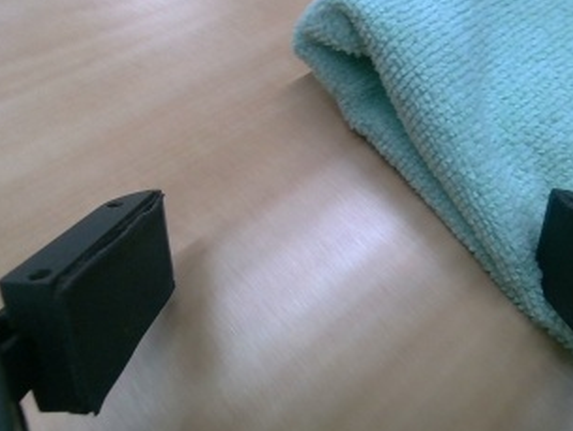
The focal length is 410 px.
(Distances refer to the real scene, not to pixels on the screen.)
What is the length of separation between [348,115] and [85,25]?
99mm

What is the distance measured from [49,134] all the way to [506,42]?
0.443 ft

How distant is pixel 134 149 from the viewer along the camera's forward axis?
0.407 ft

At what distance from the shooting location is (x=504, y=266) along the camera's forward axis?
0.09 metres

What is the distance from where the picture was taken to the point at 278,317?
0.328ft

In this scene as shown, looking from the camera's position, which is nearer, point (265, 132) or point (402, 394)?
point (402, 394)

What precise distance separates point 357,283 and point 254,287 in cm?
2.6

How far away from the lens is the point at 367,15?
9.7 centimetres

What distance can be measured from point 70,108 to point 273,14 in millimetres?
73

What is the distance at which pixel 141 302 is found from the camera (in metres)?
0.08

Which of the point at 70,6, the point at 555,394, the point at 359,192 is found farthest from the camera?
the point at 70,6

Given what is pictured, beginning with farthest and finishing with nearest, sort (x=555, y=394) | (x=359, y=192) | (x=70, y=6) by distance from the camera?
(x=70, y=6) > (x=359, y=192) > (x=555, y=394)

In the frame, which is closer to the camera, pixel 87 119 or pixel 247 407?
pixel 247 407

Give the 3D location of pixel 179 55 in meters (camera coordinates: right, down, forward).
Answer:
(-0.035, -0.053, 0.138)

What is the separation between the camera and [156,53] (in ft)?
0.46

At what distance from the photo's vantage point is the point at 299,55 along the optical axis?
123 mm

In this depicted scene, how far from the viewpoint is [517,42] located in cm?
10.8

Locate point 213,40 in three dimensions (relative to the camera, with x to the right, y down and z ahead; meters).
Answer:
(-0.024, -0.059, 0.140)

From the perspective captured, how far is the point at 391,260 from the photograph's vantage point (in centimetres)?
10.3

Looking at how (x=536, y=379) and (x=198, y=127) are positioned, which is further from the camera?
(x=198, y=127)

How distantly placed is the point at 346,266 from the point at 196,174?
0.164ft

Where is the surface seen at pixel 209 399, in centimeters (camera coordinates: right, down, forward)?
(-1.7, 4.2, 9.4)
